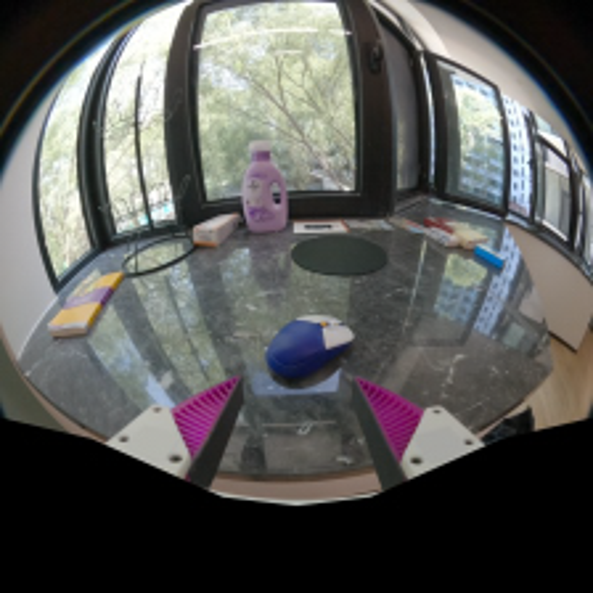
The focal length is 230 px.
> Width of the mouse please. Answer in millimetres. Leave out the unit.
59
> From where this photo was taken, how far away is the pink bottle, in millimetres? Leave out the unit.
623
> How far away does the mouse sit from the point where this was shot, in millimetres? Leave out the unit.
239
